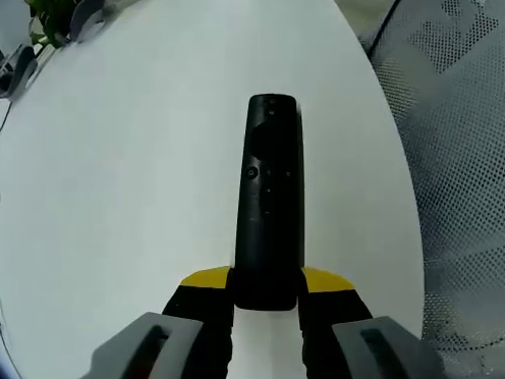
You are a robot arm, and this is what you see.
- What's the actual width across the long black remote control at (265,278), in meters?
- 0.037 meters
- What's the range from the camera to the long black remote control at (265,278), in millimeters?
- 104 millimeters
